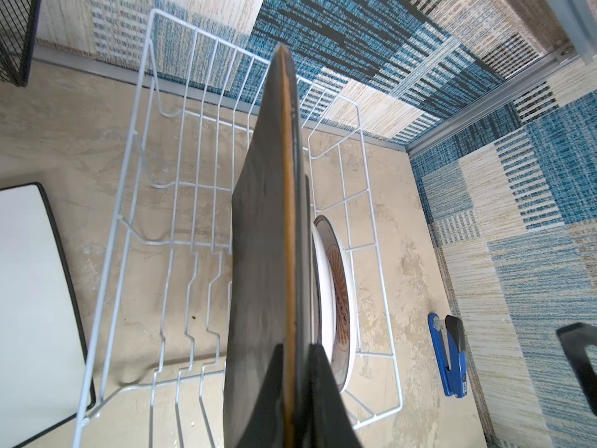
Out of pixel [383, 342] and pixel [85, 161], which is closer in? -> pixel [85, 161]
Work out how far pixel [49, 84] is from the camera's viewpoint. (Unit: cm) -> around 31.7 cm
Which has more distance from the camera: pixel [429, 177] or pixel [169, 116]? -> pixel [429, 177]
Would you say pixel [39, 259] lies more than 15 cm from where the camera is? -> yep
